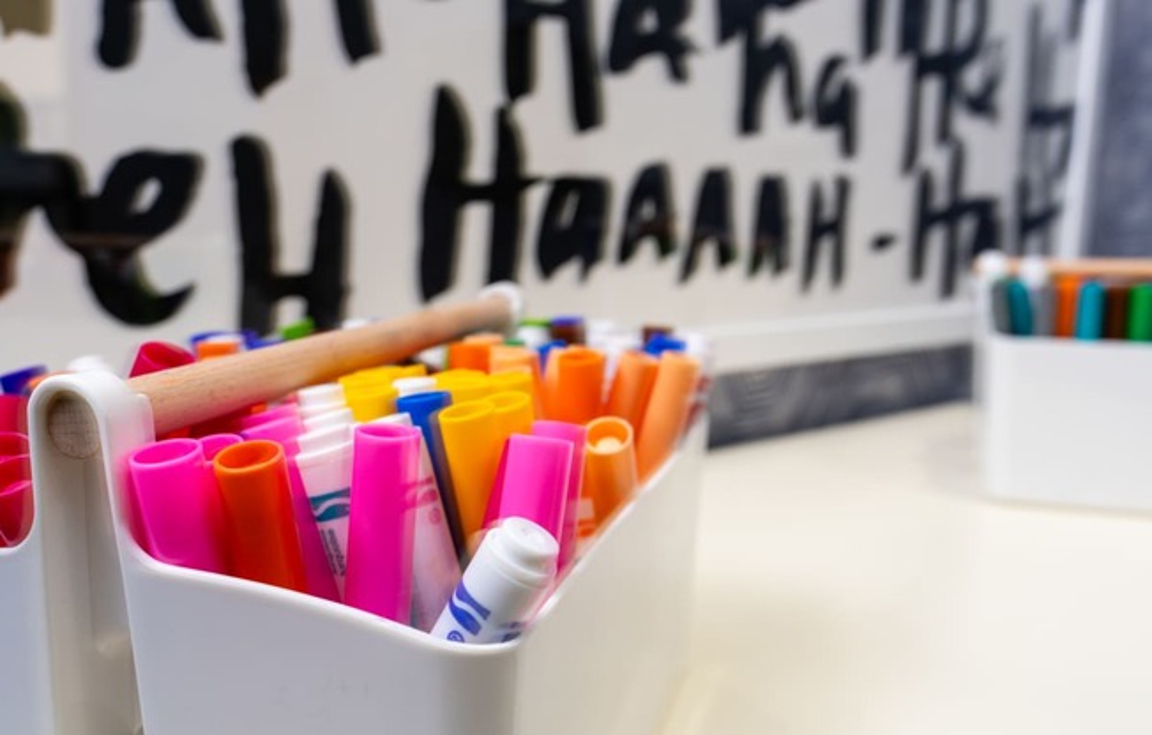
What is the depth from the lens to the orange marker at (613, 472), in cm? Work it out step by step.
Edges: (602, 416), (602, 527)
True size across the view ≈ 3.4 cm
Apparent size = 527 − 416 = 111 px
Focal length ≈ 920 px
Distance = focal length × true size ÷ apparent size = 920 × 3.4 ÷ 111 = 28.2 cm
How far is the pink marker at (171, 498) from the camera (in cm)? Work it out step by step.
Edges: (169, 439), (191, 568)
True size across the view ≈ 3.0 cm
Apparent size = √((191 − 169)² + (568 − 439)²) = 131 px
Distance = focal length × true size ÷ apparent size = 920 × 3.0 ÷ 131 = 21.1 cm
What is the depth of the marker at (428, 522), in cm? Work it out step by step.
Edges: (393, 414), (430, 630)
True size across the view ≈ 5.5 cm
Apparent size = √((430 − 393)² + (630 − 414)²) = 219 px
Distance = focal length × true size ÷ apparent size = 920 × 5.5 ÷ 219 = 23.1 cm
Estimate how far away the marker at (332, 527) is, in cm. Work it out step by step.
Edges: (304, 450), (339, 597)
True size across the view ≈ 3.8 cm
Apparent size = √((339 − 304)² + (597 − 450)²) = 151 px
Distance = focal length × true size ÷ apparent size = 920 × 3.8 ÷ 151 = 23.2 cm
